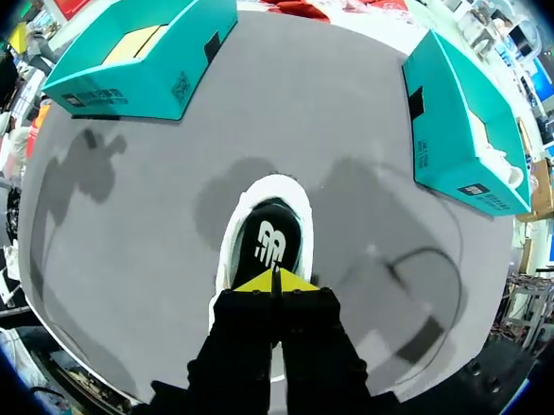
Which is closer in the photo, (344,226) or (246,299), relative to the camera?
(246,299)

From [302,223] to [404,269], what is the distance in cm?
23.2

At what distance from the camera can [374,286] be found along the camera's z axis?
0.26m

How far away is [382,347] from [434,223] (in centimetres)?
24.1

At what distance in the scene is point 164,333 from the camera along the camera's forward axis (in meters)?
0.23

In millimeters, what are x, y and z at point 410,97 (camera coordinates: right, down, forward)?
(271, -216, 292)

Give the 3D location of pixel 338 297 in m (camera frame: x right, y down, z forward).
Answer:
(0.089, 0.130, 0.259)

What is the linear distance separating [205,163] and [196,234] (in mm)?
101

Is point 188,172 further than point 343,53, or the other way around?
point 343,53

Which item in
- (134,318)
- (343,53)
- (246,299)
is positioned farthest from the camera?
(343,53)

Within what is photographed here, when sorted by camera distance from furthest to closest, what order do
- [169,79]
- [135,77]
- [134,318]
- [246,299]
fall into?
[134,318] → [169,79] → [135,77] → [246,299]

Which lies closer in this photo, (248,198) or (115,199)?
(248,198)

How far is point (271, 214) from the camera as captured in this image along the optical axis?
174mm

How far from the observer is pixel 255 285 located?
0.311ft

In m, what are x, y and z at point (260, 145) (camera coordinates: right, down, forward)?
(-0.023, -0.088, 0.273)

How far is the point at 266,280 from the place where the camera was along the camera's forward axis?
0.10 m

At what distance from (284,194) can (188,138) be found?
20.3 centimetres

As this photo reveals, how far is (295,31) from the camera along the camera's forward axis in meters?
0.31

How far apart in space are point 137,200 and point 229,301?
267 millimetres

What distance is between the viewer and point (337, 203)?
0.894 feet

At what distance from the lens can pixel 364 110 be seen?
0.959 feet

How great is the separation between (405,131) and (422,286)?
0.929 feet

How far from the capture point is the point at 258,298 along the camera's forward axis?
7.8 cm
